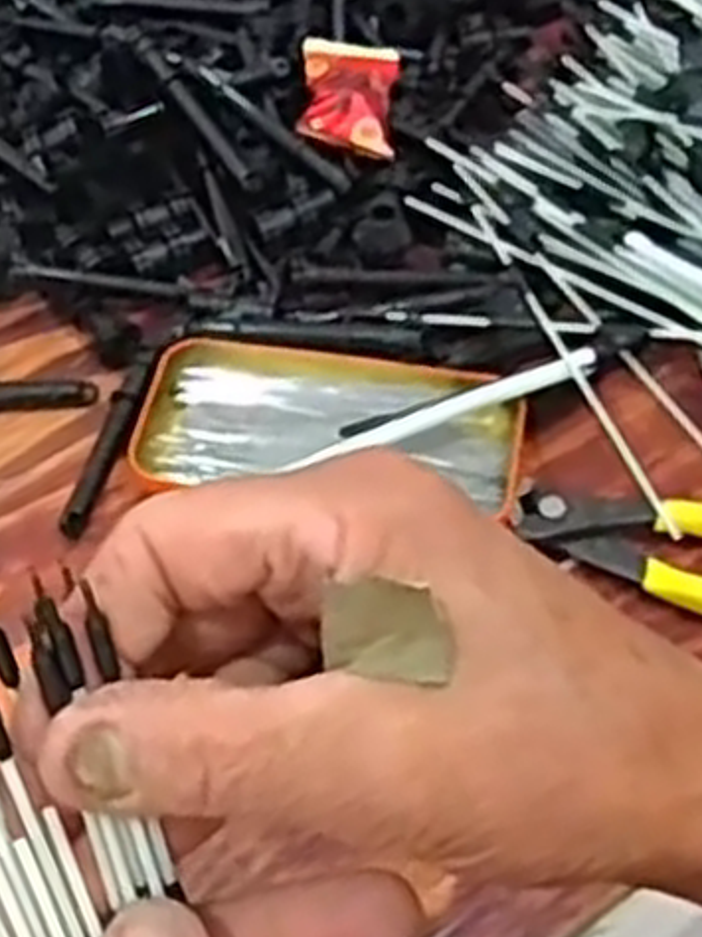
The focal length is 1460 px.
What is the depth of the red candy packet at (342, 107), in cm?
67.5
